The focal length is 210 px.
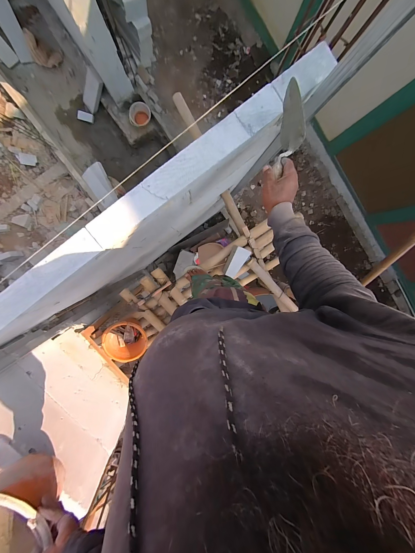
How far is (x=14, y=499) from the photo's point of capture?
483 millimetres

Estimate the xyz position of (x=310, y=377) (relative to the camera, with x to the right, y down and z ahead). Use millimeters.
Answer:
(86, 85, 179)

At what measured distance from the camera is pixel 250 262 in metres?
1.405

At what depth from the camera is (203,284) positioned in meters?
0.740

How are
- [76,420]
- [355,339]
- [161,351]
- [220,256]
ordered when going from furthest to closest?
[220,256]
[76,420]
[161,351]
[355,339]

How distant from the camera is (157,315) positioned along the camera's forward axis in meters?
1.396

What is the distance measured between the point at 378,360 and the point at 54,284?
2.253ft

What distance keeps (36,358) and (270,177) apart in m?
1.086

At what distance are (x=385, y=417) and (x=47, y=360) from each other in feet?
3.762

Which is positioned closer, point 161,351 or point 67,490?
point 161,351

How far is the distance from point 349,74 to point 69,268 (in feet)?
2.590

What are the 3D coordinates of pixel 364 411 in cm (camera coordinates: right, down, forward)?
(10.9, 9.4, 14.8)

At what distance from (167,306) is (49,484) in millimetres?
902

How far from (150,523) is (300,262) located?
16.92 inches

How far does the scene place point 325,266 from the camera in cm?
41.5

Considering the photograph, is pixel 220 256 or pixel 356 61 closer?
pixel 356 61

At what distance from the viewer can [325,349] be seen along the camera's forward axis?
7.92 inches

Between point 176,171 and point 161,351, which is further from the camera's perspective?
point 176,171

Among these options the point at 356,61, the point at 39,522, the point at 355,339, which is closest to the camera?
the point at 355,339

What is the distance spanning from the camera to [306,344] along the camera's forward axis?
0.700ft

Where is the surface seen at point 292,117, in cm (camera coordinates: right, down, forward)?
(19.6, -36.6, 49.2)

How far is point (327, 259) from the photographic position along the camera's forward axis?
428 millimetres

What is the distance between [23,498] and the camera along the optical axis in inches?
19.68
